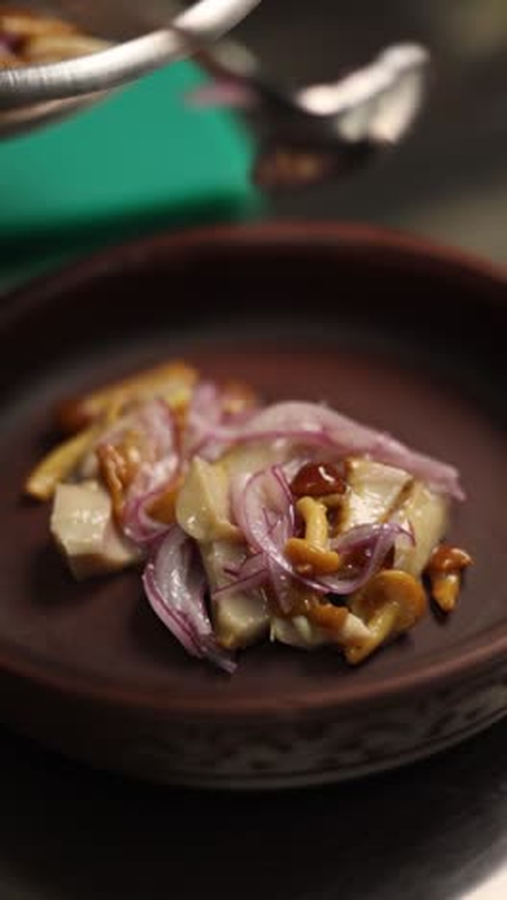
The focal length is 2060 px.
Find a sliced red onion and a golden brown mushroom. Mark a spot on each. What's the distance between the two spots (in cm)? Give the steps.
Sliced red onion: pixel (335, 437), depth ≈ 59.4 cm
Golden brown mushroom: pixel (386, 610), depth ≈ 54.8 cm
Gap in the image plane ≈ 4.8 cm
Depth gap = 59.4 − 54.8 = 4.6 cm
Total distance = √(gap in the image plane² + depth gap²) = √(4.8² + 4.6²) = 6.6 cm
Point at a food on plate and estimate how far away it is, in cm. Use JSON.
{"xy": [252, 516], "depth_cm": 56.4}
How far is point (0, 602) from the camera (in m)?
0.582
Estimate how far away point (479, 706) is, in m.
0.528
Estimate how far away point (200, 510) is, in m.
0.565
